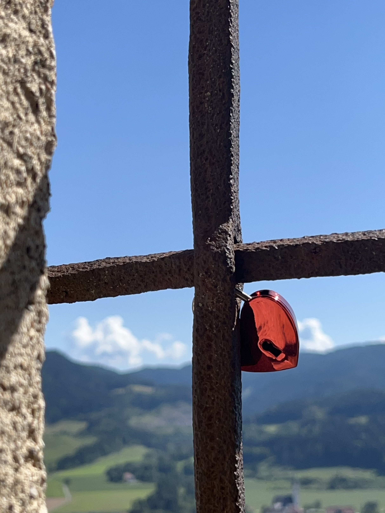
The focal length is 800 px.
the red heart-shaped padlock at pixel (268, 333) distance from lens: 41.3 centimetres
